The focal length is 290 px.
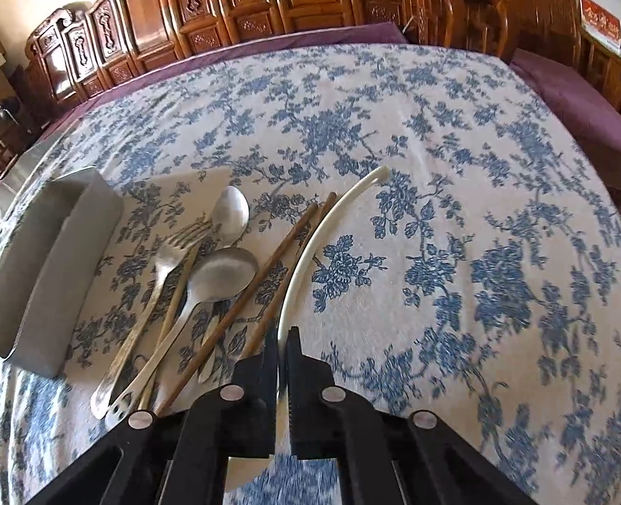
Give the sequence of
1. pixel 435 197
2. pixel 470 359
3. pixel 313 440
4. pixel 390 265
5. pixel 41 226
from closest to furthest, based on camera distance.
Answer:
pixel 313 440 → pixel 470 359 → pixel 390 265 → pixel 435 197 → pixel 41 226

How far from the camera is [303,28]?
2.844 ft

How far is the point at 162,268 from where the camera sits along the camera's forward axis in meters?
0.19

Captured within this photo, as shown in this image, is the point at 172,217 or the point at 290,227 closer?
the point at 290,227

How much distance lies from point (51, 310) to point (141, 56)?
135.3cm

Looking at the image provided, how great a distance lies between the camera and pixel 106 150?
1.161 ft

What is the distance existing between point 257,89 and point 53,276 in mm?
338

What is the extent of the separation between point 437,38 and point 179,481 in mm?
814

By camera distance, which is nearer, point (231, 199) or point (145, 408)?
point (145, 408)

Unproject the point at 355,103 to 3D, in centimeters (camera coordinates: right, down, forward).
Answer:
(5.4, -16.8, 29.9)

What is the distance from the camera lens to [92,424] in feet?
0.47

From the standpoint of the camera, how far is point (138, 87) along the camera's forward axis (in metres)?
0.88

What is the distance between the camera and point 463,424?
0.12 metres

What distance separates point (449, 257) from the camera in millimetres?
181

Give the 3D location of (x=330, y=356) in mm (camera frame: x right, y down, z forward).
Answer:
(12, 59, 159)

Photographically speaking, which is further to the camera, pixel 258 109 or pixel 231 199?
pixel 258 109

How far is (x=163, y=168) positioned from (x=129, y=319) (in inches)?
7.05

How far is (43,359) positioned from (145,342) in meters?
0.10

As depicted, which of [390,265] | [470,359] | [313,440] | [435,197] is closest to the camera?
[313,440]

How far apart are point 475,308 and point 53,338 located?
0.32 metres

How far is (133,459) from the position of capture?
1.77 inches

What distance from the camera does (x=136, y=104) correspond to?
43.8 cm

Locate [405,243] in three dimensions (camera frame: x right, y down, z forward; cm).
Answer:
(6.5, -0.6, 19.2)
